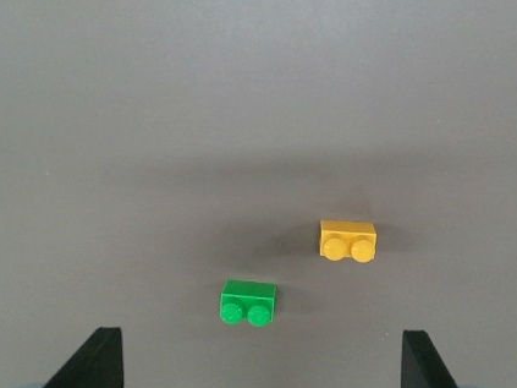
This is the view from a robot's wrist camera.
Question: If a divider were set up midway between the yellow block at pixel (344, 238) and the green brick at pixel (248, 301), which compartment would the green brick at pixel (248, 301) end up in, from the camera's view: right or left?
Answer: Left.

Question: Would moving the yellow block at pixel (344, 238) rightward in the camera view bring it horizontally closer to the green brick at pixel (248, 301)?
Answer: No.

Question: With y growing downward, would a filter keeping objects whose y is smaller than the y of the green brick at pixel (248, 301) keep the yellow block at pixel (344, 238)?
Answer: Yes.

